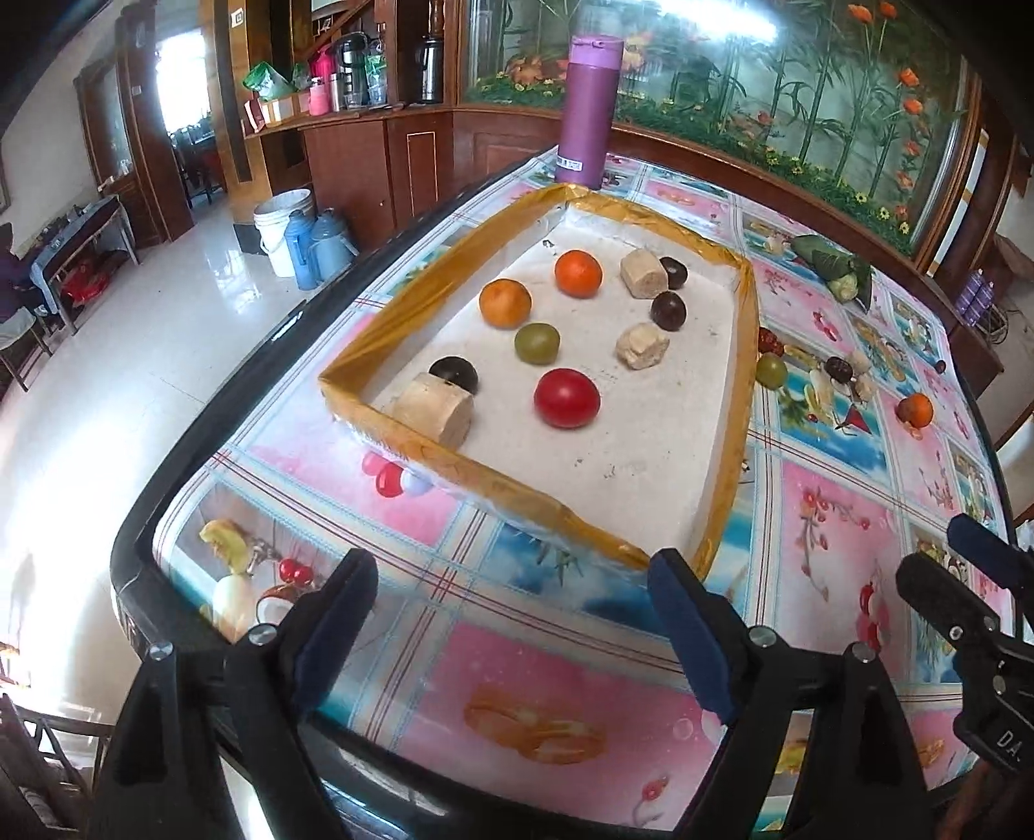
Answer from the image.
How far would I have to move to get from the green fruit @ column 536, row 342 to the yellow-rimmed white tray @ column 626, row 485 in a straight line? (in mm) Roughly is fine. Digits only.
93

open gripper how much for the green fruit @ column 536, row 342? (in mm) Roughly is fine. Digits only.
25

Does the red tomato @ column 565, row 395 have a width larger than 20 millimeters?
Yes

